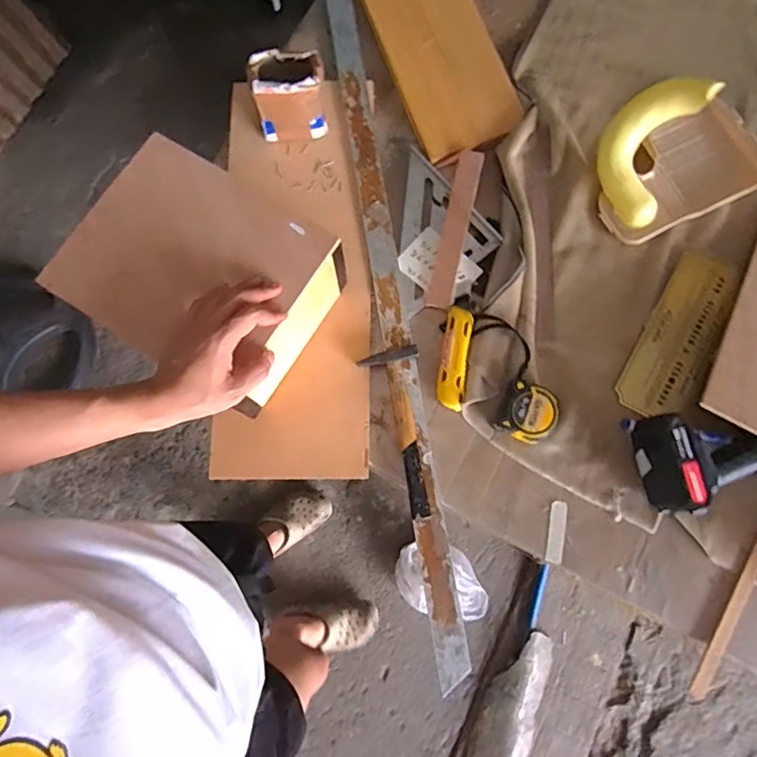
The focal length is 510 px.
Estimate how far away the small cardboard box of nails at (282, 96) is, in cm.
67.1
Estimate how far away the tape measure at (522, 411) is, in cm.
62.1
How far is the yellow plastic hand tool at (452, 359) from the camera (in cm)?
64.2
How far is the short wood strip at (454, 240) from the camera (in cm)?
67.3
